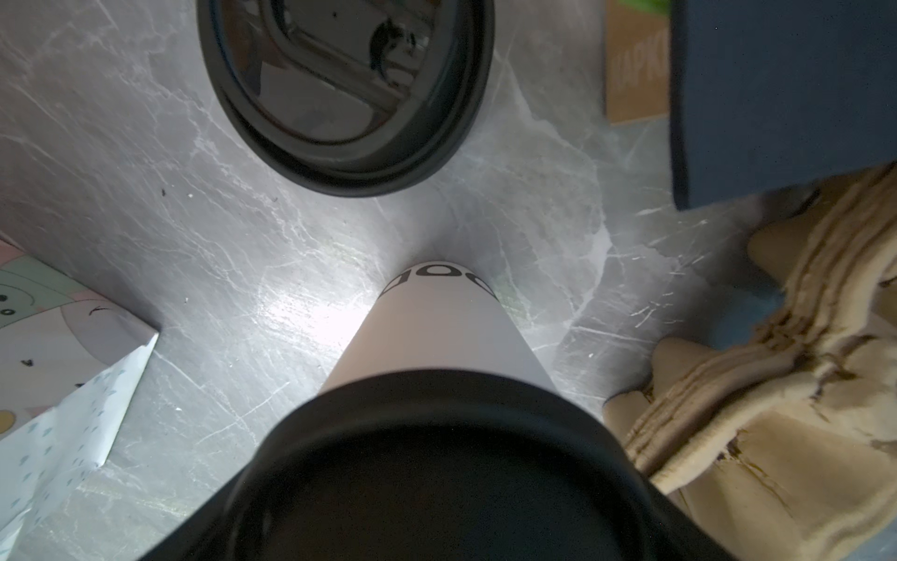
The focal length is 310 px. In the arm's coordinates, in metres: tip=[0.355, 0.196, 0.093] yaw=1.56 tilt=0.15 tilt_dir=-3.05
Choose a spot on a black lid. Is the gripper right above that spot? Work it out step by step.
Black lid: at (350, 84)
Spot straight below the gripper: (436, 321)
Error right in the picture ~ -0.023 m
Error up in the picture ~ 0.096 m
Picture right, in the arm's axes = (cos(yaw), sin(yaw)) = (cos(1.56), sin(1.56)) = (0.011, 1.000)
Picture up, in the arm's axes = (-sin(yaw), cos(yaw)) = (-1.000, 0.011)
Move = error right * picture right + error up * picture up = -0.023 * (0.011, 1.000) + 0.096 * (-1.000, 0.011) = (-0.096, -0.022) m
Target = tip + move = (0.355, 0.196) + (-0.096, -0.022) = (0.259, 0.174) m
Distance to move = sqrt((-0.096)**2 + (-0.022)**2) = 0.098 m
Lined up (within 0.02 m)? 0.098 >= 0.02, so no
